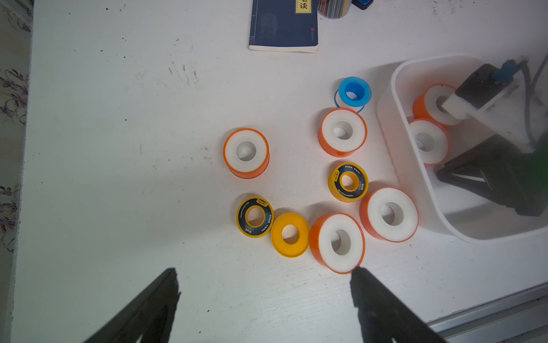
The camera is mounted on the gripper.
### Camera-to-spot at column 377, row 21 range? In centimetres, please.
38.5 cm

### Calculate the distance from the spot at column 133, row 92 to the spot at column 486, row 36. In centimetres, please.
68.1 cm

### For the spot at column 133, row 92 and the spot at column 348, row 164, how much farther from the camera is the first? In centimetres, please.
5.0 cm

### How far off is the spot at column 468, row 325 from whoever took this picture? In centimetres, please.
25.8 cm

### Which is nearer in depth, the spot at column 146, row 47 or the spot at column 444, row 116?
the spot at column 444, row 116

